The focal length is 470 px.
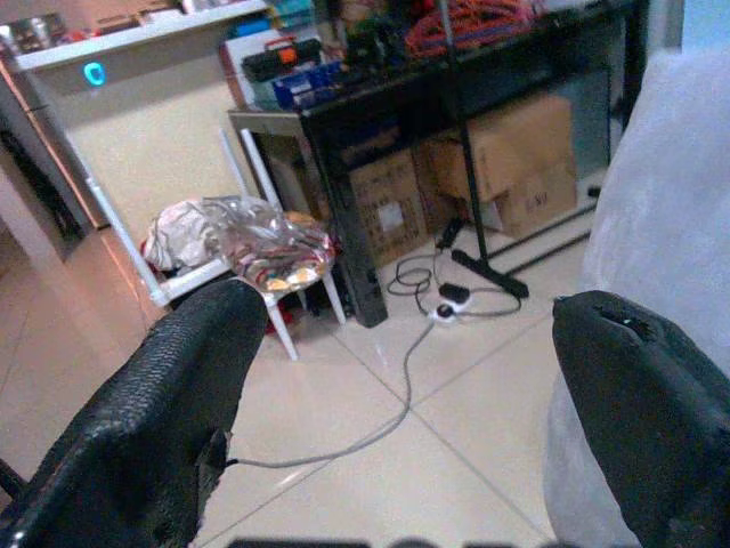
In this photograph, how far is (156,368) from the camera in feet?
0.213

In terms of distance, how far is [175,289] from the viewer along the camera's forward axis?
4.719 feet

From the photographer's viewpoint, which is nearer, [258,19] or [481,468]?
[481,468]

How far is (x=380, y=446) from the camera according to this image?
1048mm

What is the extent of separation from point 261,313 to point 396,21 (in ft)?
4.879

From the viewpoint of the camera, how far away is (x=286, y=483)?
1029 millimetres

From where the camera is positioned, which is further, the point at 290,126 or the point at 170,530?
the point at 290,126

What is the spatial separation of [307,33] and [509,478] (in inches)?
56.19

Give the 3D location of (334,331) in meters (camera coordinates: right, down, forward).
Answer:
(-0.113, 0.184, 1.454)

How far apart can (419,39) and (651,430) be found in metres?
1.346

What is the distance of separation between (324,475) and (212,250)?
82.1cm

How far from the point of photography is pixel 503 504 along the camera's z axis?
2.868ft

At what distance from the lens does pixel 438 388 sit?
114.7 cm

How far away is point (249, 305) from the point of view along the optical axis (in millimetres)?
94

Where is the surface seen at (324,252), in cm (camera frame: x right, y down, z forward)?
(-12.8, -5.4, 128.6)

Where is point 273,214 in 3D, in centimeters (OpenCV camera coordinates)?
(-25.1, -15.0, 119.6)

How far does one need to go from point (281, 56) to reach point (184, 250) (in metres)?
0.682

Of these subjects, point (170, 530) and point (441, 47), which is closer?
point (170, 530)

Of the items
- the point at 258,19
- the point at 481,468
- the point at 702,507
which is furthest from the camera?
the point at 258,19

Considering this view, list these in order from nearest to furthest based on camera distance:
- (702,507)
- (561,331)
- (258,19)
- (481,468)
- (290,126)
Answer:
(702,507) → (561,331) → (481,468) → (290,126) → (258,19)

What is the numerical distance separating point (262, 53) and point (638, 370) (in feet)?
5.190

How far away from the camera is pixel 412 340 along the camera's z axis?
132.4cm

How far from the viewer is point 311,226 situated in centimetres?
129.5
